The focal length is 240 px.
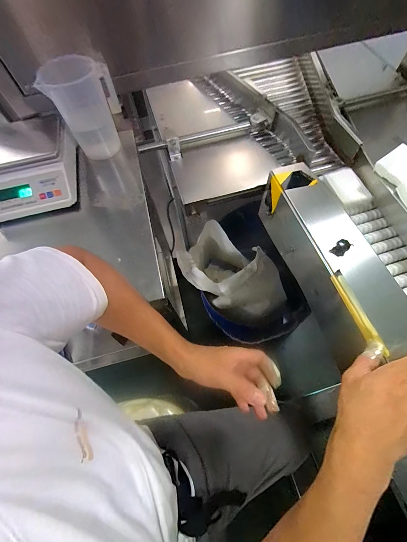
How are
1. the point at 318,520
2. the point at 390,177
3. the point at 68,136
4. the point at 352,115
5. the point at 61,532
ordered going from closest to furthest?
the point at 61,532, the point at 318,520, the point at 390,177, the point at 68,136, the point at 352,115

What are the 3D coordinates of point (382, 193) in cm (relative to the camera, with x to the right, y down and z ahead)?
(41.0, -17.7, 55.4)

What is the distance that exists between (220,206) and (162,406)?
2.566ft

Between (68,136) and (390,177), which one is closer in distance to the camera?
(390,177)

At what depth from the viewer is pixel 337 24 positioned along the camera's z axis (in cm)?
61.4

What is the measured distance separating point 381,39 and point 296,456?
3.610ft

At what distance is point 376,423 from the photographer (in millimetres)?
267

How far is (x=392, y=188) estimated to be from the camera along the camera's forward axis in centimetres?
50.2

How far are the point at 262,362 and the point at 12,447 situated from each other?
0.320m

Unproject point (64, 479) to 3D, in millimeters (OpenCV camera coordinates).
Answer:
(-108, 162, 189)

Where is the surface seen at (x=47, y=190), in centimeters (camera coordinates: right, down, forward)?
(-33.1, -17.0, 51.0)

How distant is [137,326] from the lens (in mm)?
385

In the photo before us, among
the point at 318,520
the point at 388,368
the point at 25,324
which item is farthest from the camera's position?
the point at 388,368

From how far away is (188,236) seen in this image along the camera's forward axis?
1187mm

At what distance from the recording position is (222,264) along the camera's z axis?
3.634 feet

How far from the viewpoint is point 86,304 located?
1.073 ft

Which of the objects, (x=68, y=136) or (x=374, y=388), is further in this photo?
(x=68, y=136)

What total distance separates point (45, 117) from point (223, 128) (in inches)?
17.01

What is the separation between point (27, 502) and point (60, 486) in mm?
27

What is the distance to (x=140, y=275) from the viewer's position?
47.7 cm

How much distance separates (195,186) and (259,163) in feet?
0.701

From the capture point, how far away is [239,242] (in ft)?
4.189

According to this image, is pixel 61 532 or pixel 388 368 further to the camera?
pixel 388 368
